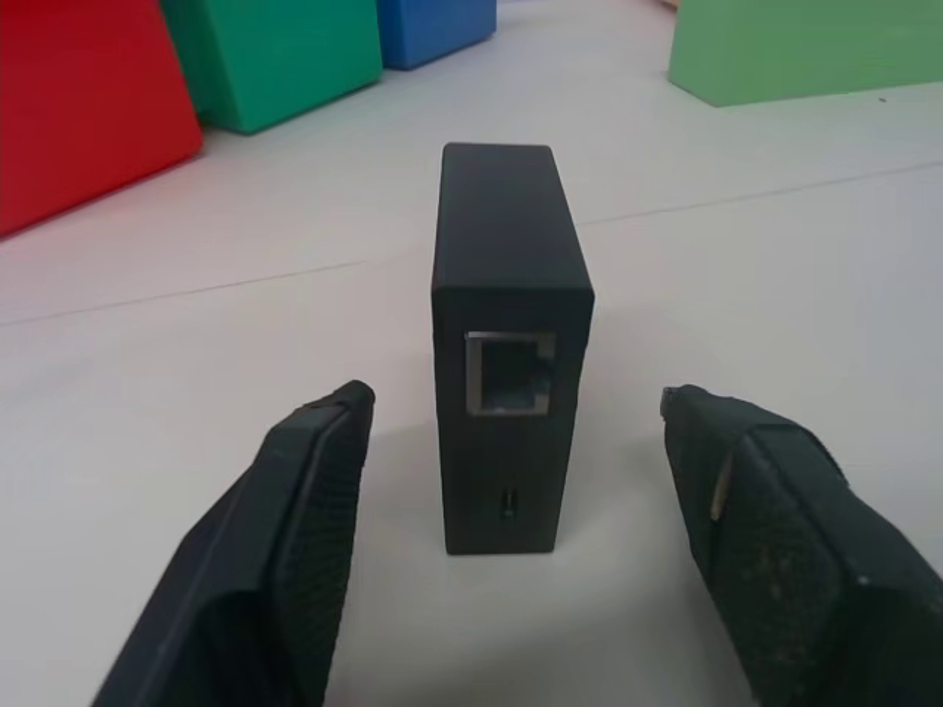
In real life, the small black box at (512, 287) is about 3.1in long.
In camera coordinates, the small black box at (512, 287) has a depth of 3.0in.
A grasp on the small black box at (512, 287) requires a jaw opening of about 0.8in.
